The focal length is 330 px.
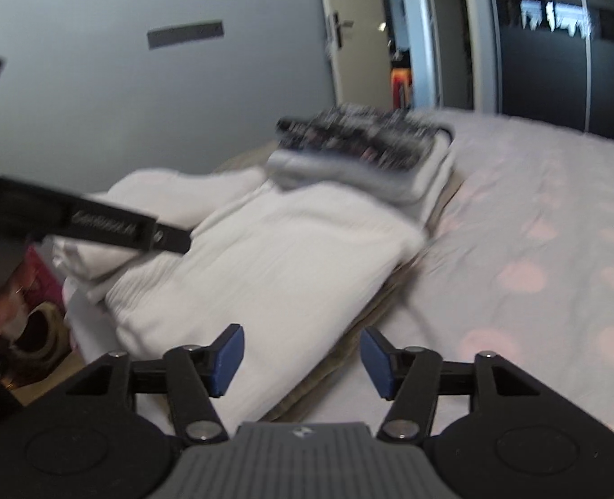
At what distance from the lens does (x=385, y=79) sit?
2.47m

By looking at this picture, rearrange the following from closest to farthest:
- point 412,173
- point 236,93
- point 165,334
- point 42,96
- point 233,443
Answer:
point 233,443, point 165,334, point 412,173, point 42,96, point 236,93

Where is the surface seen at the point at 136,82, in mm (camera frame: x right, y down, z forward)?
(-758, -749, 1239)

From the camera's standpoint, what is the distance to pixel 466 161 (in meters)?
0.79

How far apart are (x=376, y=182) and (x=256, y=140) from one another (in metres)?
1.48

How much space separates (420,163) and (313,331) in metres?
0.33

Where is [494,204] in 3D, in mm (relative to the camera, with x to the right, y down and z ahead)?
(362, -88, 575)

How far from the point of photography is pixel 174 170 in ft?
4.97

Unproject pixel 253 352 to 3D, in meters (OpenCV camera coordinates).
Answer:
(-0.040, 0.076, 0.241)

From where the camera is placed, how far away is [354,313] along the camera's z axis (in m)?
0.29

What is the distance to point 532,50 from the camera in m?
1.64

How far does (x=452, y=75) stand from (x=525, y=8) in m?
1.86

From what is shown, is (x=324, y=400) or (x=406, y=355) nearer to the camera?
(x=406, y=355)

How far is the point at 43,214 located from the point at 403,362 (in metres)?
0.14

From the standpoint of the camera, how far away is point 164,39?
1.25 meters

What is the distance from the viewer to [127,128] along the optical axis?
128.1 centimetres

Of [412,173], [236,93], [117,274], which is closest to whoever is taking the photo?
[117,274]

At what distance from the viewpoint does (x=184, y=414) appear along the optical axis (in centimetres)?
6.1

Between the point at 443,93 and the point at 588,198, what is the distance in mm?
3395

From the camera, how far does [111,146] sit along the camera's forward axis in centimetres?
125.3

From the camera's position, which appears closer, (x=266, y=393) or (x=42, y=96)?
(x=266, y=393)

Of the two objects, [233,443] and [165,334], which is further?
[165,334]

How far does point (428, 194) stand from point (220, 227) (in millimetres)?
309
